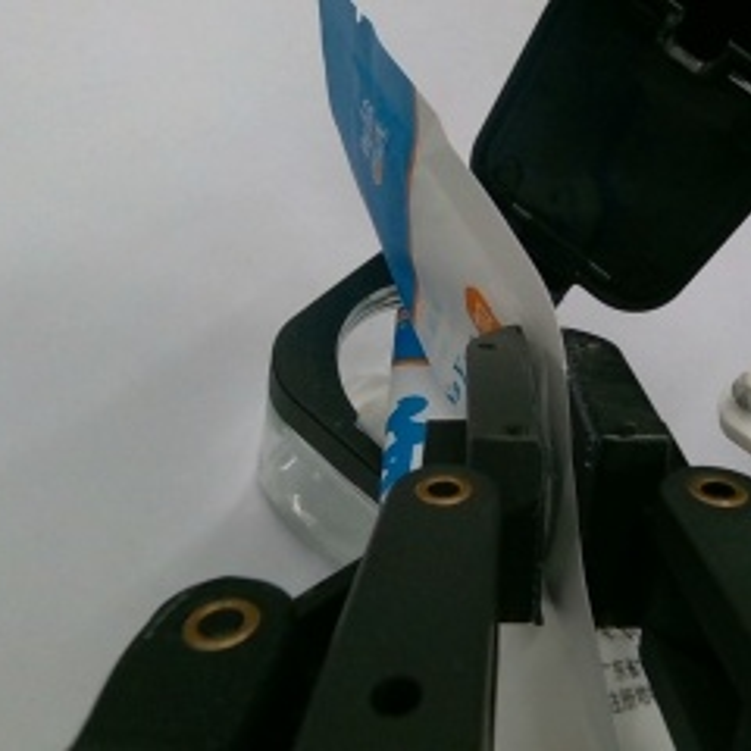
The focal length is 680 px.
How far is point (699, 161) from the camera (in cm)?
17.1
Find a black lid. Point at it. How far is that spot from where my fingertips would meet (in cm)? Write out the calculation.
Where the fingertips would meet: pixel (530, 387), depth ≈ 11.2 cm
Black lid: pixel (633, 154), depth ≈ 17.8 cm
Ahead = object depth - fingertip depth = 17.8 - 11.2 = 6.6 cm
Right of the fingertips ≈ 3.3 cm
Down from the fingertips ≈ -6.0 cm
Distance = √(ahead² + right² + down²) = √(6.6² + 3.3² + (-6.0)²) = 9.5 cm
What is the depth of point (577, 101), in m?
0.179
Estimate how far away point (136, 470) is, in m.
0.222
